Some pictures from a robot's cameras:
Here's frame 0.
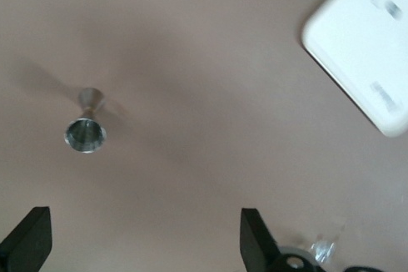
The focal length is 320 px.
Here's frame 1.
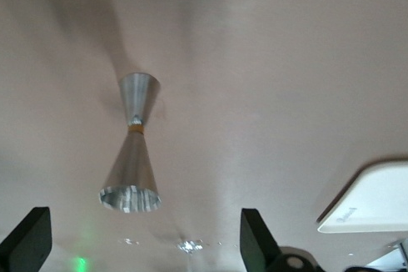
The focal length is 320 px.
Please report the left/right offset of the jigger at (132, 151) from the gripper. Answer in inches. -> 0.6 inches left
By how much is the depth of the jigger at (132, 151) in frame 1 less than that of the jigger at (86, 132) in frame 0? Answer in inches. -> 5.5 inches
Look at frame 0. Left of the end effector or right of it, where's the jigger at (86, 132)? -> left
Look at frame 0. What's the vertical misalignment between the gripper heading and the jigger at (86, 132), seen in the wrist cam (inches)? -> 0.3 inches up
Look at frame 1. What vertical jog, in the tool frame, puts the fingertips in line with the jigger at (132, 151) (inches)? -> 0.7 inches up
